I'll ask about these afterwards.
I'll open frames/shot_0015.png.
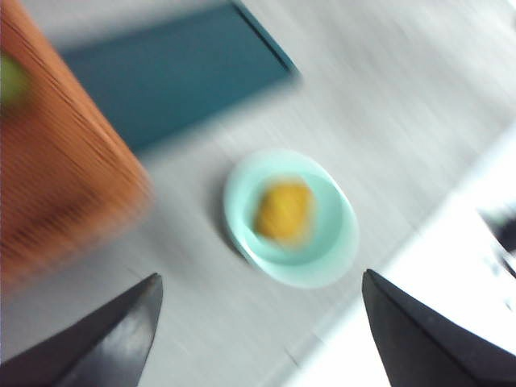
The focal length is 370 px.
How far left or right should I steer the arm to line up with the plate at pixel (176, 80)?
98 millimeters to the left.

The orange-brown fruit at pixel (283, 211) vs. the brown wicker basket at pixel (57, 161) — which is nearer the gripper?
The orange-brown fruit.

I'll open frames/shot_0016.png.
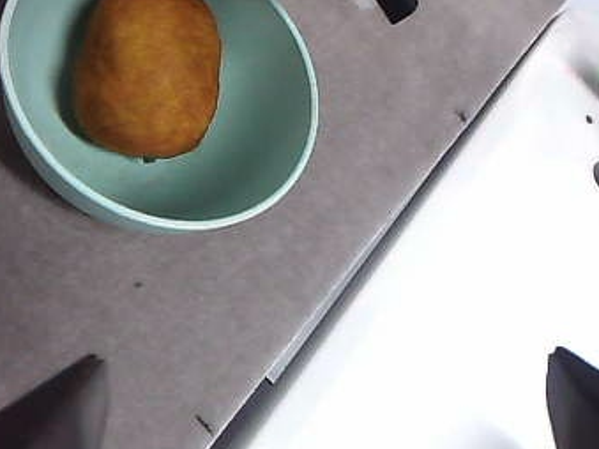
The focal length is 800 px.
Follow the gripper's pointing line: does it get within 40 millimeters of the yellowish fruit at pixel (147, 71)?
No.

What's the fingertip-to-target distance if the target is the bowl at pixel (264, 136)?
217 millimeters.

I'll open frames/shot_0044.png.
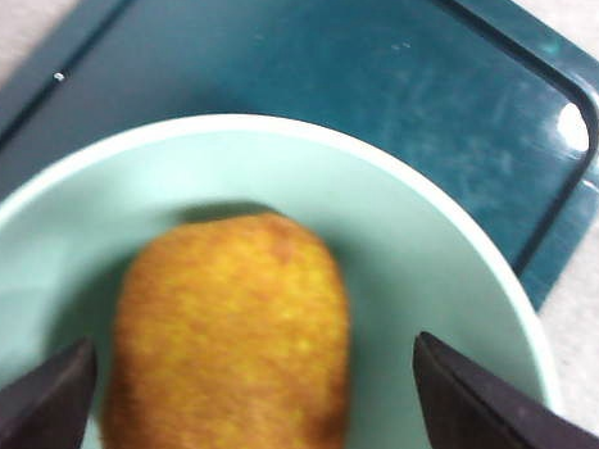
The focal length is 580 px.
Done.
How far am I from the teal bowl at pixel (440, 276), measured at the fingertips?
41 millimeters.

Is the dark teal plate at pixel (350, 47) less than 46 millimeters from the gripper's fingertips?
No.

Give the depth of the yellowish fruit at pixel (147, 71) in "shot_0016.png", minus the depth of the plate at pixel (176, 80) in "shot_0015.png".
-115 millimeters.

